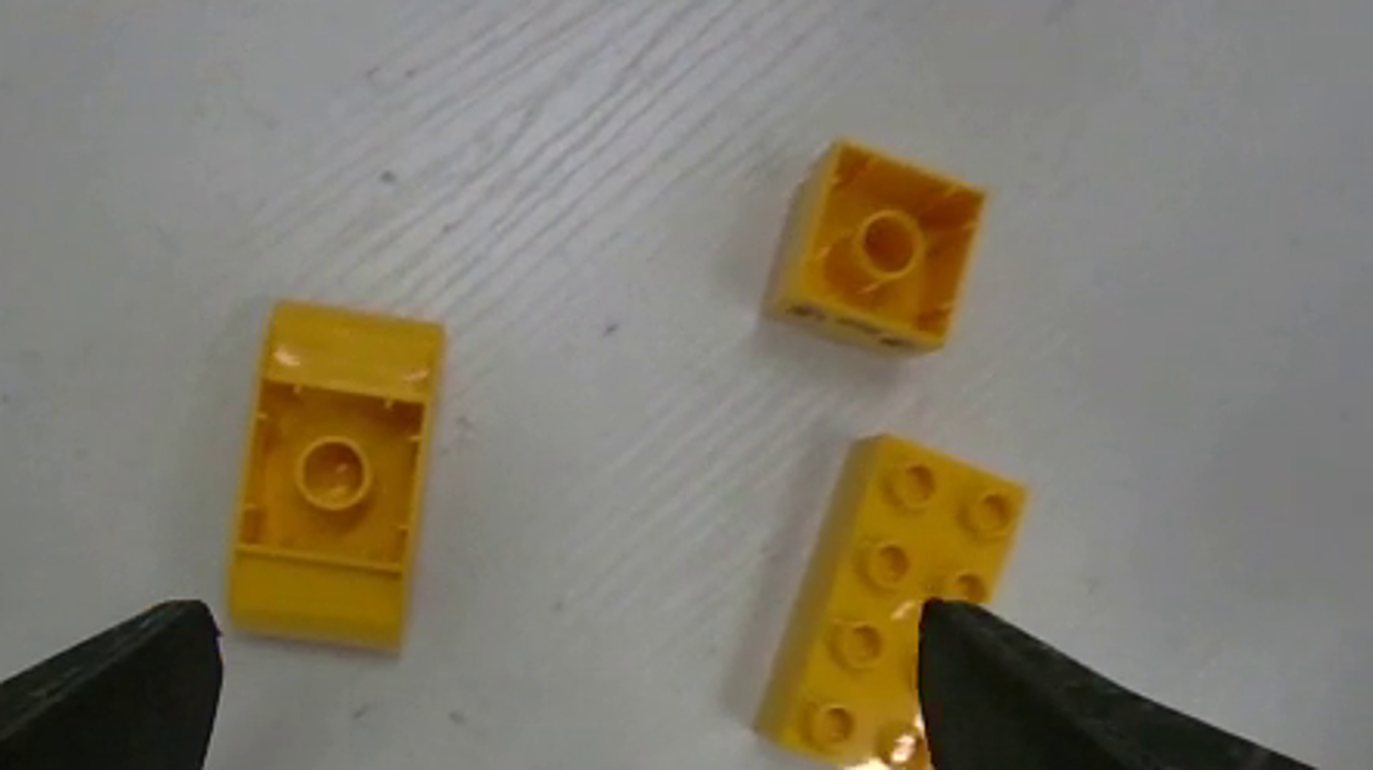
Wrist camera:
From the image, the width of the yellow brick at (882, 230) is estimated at 3.4cm.
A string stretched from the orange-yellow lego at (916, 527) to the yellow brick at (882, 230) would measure 5.7cm.
